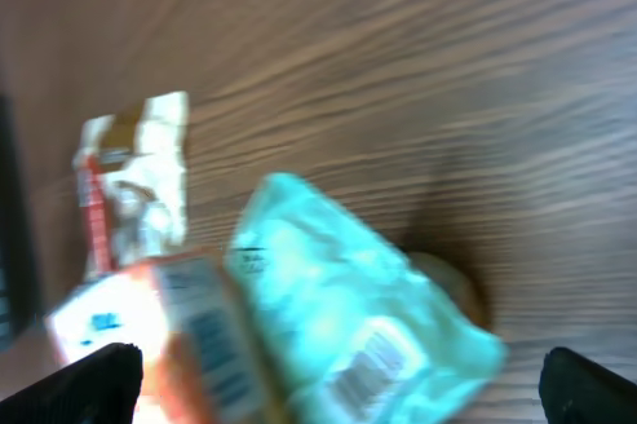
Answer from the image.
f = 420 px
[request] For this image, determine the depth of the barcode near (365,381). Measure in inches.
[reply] approximately 4.1 in
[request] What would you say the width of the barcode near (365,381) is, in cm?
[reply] approximately 1.2 cm
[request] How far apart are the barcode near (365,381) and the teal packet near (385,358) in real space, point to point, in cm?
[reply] approximately 0.9 cm
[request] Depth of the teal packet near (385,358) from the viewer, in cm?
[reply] approximately 10.2 cm
